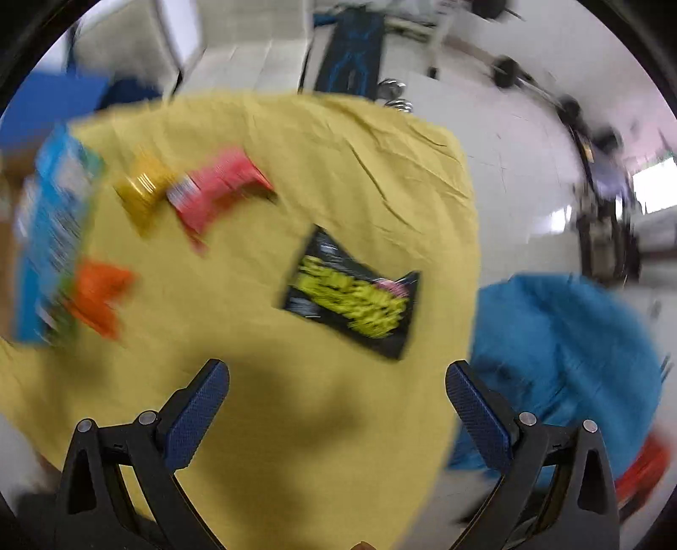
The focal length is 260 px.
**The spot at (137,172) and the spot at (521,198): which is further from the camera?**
spot at (521,198)

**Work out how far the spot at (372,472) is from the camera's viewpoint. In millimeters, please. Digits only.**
214

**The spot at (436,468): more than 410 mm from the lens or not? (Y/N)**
N.

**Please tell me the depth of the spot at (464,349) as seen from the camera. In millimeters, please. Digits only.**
226

